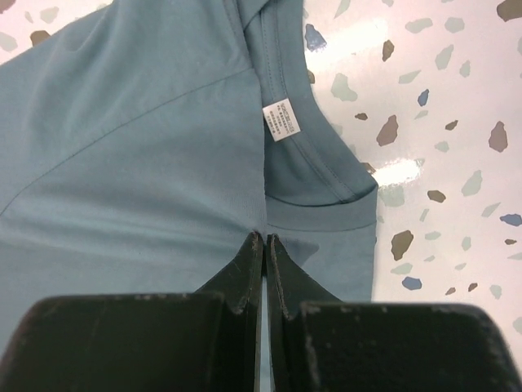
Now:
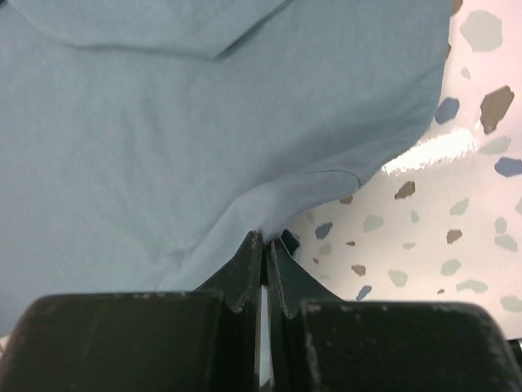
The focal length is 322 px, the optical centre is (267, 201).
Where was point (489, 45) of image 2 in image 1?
[395, 203]
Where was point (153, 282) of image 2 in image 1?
hidden
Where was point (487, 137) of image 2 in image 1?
[395, 262]
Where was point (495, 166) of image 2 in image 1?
[401, 281]
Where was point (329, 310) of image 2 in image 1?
on the gripper
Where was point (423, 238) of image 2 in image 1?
hidden
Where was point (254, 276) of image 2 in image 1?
on the gripper
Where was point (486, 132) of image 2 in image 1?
[394, 259]
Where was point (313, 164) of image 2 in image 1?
hidden
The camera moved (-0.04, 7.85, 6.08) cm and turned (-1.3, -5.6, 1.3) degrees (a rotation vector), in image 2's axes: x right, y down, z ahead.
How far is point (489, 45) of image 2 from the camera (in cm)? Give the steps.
Match in image 1: (395, 203)
Lens distortion: small
Corrected for the turn = (395, 203) rotated by (1.3, 5.6, -1.3) degrees = (433, 192)
Parallax in y = 192 - 45 = 147 px
Pixels from centre = 192 - 201 = -9 px
Depth = (focal length · move down - pixels from centre · move ahead) / parallax = (322 · 7.85 - (-9) · 6.08) / 147 = (2527.7 - (-54.72)) / 147 = 2582.42 / 147 = 17.6 cm
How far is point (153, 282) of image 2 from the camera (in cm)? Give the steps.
Match in image 1: hidden, so can't triangulate
Depth by eye ≈ 27.7 cm
